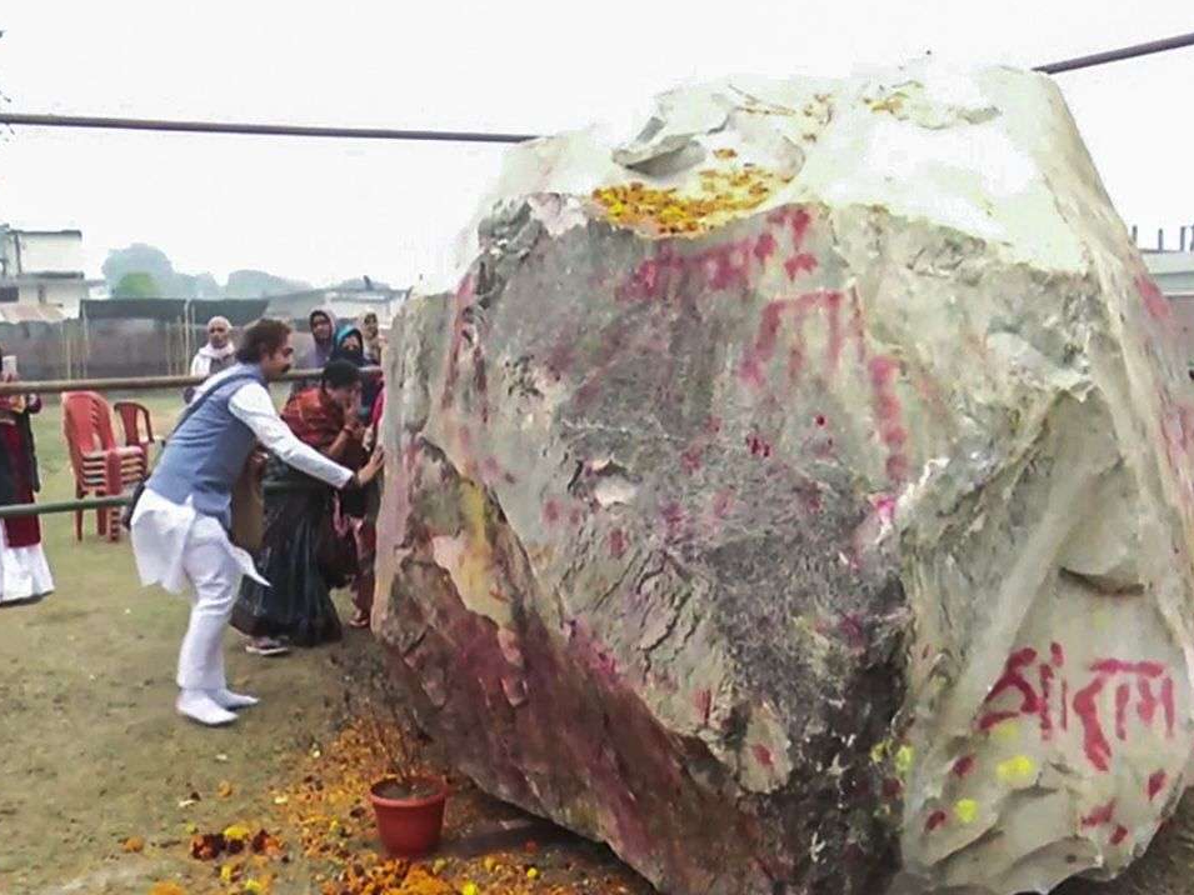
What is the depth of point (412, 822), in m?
3.316
